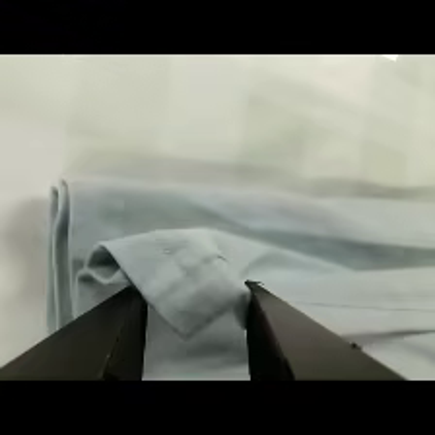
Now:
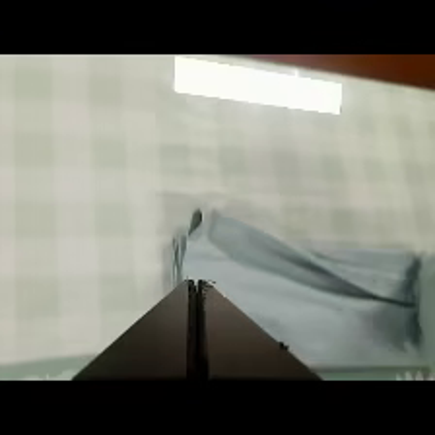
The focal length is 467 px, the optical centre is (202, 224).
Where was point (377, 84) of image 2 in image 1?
out of view
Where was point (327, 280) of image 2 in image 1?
out of view
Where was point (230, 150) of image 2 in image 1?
out of view
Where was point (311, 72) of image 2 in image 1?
out of view
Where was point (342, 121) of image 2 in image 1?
out of view
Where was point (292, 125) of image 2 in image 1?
out of view
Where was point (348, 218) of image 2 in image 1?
out of view
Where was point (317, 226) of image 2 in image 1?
out of view
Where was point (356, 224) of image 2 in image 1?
out of view
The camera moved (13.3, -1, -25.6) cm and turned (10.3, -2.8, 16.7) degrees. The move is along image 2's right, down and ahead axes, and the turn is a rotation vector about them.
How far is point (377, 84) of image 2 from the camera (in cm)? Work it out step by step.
Same point in image 1: out of view, so can't triangulate
Depth ≈ 72.2 cm
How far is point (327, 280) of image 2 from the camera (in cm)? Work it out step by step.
Same point in image 1: out of view, so can't triangulate
Depth ≈ 57.9 cm
